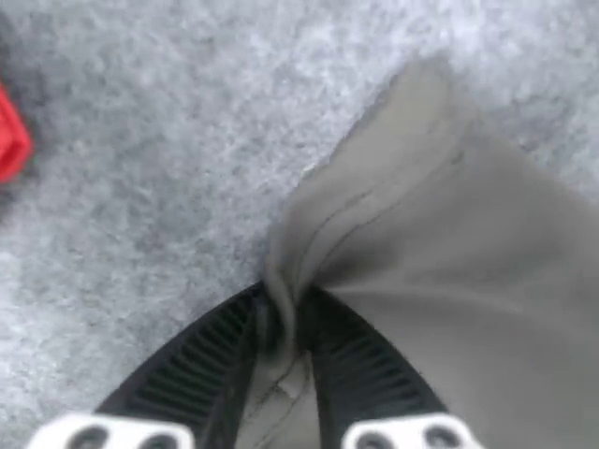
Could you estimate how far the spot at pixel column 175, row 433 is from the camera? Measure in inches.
About 2.9 in.

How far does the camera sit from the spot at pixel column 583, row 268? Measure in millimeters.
About 108 mm.

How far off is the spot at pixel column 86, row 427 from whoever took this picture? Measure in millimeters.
About 71 mm.

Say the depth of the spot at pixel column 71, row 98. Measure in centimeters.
About 9.7 cm.

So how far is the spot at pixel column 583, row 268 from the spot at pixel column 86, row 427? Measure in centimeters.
About 11.6 cm.

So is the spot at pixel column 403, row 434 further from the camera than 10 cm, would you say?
No.

